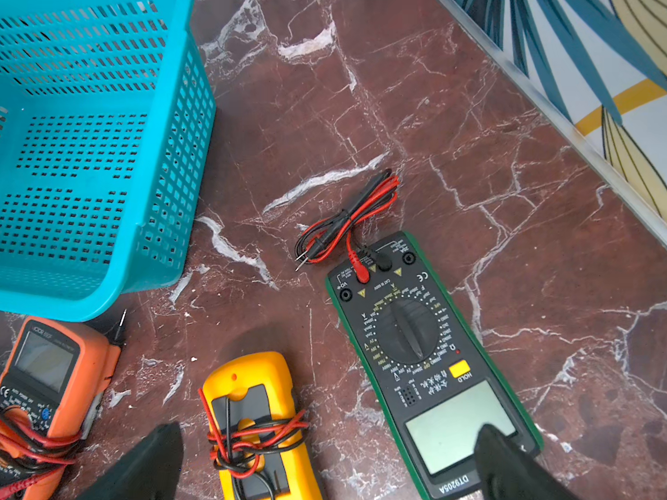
Q1. left/right distance from the fingertips to the yellow multimeter at (267, 445)
Answer in m. Return JSON. Use signs: + is right.
A1. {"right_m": -0.04}

Q2. Distance from the jaw tips to the yellow multimeter at (267, 445) along the approach axis in m? Return JSON.
A2. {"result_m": 0.07}

